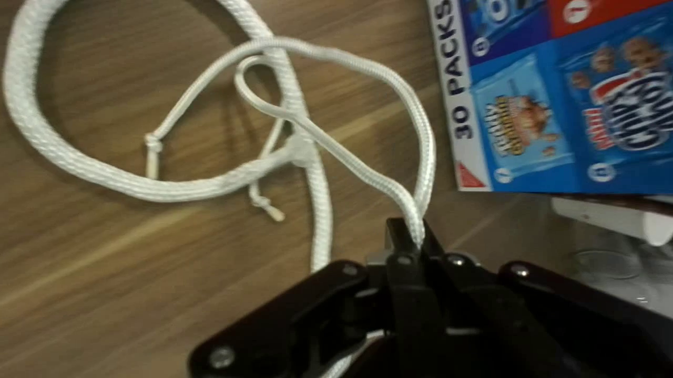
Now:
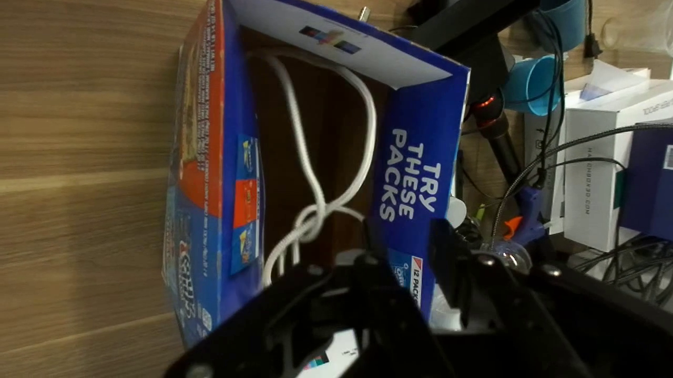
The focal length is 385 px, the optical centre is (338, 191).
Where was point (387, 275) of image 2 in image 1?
on the gripper
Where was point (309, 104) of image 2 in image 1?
out of view
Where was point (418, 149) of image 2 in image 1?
out of view
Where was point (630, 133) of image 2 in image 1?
out of view
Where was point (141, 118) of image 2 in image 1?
[410, 36]
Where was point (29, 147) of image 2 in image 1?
[342, 92]
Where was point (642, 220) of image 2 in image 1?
out of view
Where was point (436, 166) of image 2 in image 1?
out of view
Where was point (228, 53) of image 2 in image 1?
out of view
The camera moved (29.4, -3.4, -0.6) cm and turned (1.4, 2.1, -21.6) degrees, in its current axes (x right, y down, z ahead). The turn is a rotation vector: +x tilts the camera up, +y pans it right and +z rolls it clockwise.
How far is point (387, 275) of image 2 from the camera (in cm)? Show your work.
Match in image 1: it moves with the camera, so can't triangulate
Estimated depth ≈ 11.7 cm
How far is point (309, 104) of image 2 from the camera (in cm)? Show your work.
Match in image 1: out of view, so can't triangulate
Estimated depth ≈ 45.6 cm
